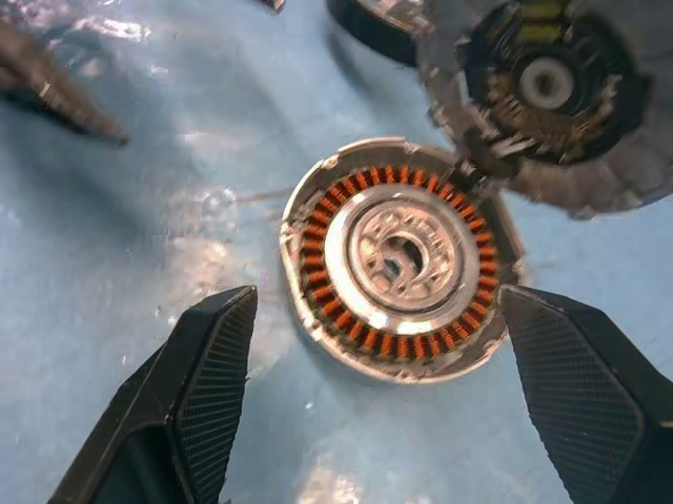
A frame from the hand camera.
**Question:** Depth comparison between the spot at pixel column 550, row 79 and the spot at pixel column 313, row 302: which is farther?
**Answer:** The spot at pixel column 313, row 302.

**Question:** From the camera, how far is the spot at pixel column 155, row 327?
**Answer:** 6.6 in.

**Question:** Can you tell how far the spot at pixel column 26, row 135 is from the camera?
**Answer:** 6.9 in.

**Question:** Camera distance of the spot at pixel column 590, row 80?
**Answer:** 4.4 in.

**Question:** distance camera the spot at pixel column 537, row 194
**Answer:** 5.8 in.

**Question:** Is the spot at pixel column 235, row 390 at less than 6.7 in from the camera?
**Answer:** Yes.

